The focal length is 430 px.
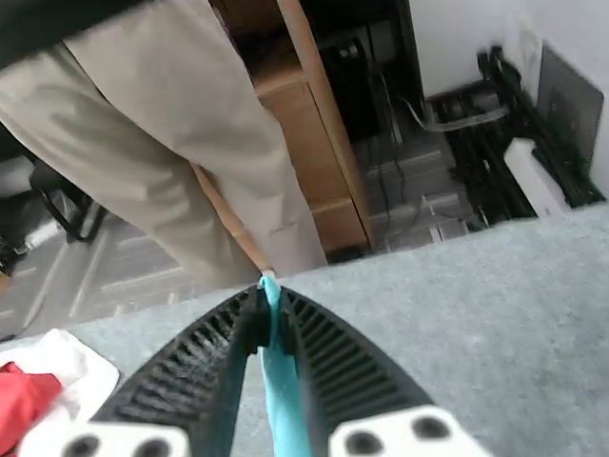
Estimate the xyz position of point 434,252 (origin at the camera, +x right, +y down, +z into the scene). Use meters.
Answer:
(0.121, 0.027, 0.387)

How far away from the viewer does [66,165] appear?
61.5cm

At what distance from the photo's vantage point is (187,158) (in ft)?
2.146

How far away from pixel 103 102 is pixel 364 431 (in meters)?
0.592

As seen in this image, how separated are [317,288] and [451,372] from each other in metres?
0.148

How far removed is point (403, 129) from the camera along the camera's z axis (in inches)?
52.77

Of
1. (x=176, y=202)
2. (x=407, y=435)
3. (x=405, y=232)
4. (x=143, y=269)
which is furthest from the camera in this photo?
(x=143, y=269)

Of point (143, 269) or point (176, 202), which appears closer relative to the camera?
point (176, 202)

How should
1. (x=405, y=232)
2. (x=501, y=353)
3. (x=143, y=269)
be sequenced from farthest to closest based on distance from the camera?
1. (x=143, y=269)
2. (x=405, y=232)
3. (x=501, y=353)

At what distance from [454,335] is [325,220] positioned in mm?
726

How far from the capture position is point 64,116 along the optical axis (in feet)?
1.832

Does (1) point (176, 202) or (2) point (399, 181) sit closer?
(1) point (176, 202)

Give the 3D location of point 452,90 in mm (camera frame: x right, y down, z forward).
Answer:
(389, -335, 1102)

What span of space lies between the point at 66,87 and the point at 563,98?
796mm

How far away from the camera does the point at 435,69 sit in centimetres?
106.3

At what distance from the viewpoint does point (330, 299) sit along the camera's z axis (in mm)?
417

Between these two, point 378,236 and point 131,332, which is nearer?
point 131,332

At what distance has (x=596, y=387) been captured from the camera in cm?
29.1

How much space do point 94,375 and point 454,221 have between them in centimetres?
88.4

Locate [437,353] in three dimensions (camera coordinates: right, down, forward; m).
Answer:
(0.110, 0.104, 0.345)

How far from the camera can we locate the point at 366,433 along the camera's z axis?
77 mm

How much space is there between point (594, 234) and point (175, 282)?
122.3 centimetres

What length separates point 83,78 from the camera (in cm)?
53.7
